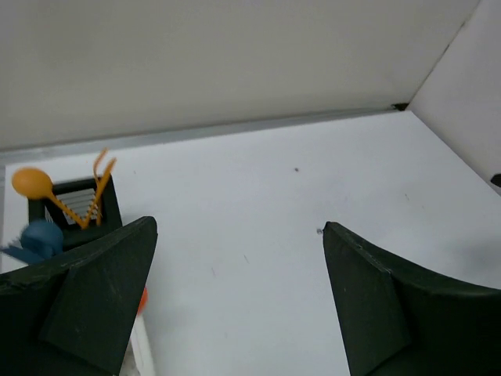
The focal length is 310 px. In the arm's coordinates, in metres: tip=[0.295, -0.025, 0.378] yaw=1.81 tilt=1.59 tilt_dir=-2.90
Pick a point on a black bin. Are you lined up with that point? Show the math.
Black bin: at (79, 210)
Where the gripper would land, going straight down: (196, 372)
Offset right in the image ≈ -0.204 m
Offset up in the image ≈ 0.191 m
Image right, in the arm's axes = (cos(yaw), sin(yaw)) = (cos(1.81), sin(1.81)) = (-0.237, 0.972)
Image up, in the arm's axes = (-sin(yaw), cos(yaw)) = (-0.972, -0.237)
Move = offset right × image right + offset up × image up = -0.204 × (-0.237, 0.972) + 0.191 × (-0.972, -0.237) = (-0.137, -0.244) m
Target = tip + move = (0.295, -0.025) + (-0.137, -0.244) = (0.158, -0.269) m
Length of the move = √((-0.137)² + (-0.244)²) = 0.280 m
Lined up (within 0.02 m)? 0.280 ≥ 0.02, so no
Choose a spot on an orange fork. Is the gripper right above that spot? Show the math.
Orange fork: at (99, 189)
Where the gripper would land, going straight down: (196, 372)
Offset right in the image ≈ -0.166 m
Offset up in the image ≈ 0.192 m
Image right, in the arm's axes = (cos(yaw), sin(yaw)) = (cos(1.81), sin(1.81)) = (-0.237, 0.972)
Image up, in the arm's axes = (-sin(yaw), cos(yaw)) = (-0.972, -0.237)
Move = offset right × image right + offset up × image up = -0.166 × (-0.237, 0.972) + 0.192 × (-0.972, -0.237) = (-0.147, -0.207) m
Target = tip + move = (0.295, -0.025) + (-0.147, -0.207) = (0.148, -0.232) m
Length of the move = √((-0.147)² + (-0.207)²) = 0.254 m
Lined up (within 0.02 m)? 0.254 ≥ 0.02, so no
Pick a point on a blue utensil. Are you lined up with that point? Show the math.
Blue utensil: at (39, 239)
Where the gripper would land, going straight down: (196, 372)
Offset right in the image ≈ -0.198 m
Offset up in the image ≈ 0.096 m
Image right, in the arm's axes = (cos(yaw), sin(yaw)) = (cos(1.81), sin(1.81)) = (-0.237, 0.972)
Image up, in the arm's axes = (-sin(yaw), cos(yaw)) = (-0.972, -0.237)
Move = offset right × image right + offset up × image up = -0.198 × (-0.237, 0.972) + 0.096 × (-0.972, -0.237) = (-0.046, -0.215) m
Target = tip + move = (0.295, -0.025) + (-0.046, -0.215) = (0.249, -0.240) m
Length of the move = √((-0.046)² + (-0.215)²) = 0.220 m
Lined up (within 0.02 m)? 0.220 ≥ 0.02, so no
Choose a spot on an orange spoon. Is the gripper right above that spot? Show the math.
Orange spoon: at (31, 182)
Where the gripper would land, going straight down: (196, 372)
Offset right in the image ≈ -0.243 m
Offset up in the image ≈ 0.177 m
Image right, in the arm's axes = (cos(yaw), sin(yaw)) = (cos(1.81), sin(1.81)) = (-0.237, 0.972)
Image up, in the arm's axes = (-sin(yaw), cos(yaw)) = (-0.972, -0.237)
Move = offset right × image right + offset up × image up = -0.243 × (-0.237, 0.972) + 0.177 × (-0.972, -0.237) = (-0.114, -0.278) m
Target = tip + move = (0.295, -0.025) + (-0.114, -0.278) = (0.181, -0.303) m
Length of the move = √((-0.114)² + (-0.278)²) = 0.300 m
Lined up (within 0.02 m)? 0.300 ≥ 0.02, so no
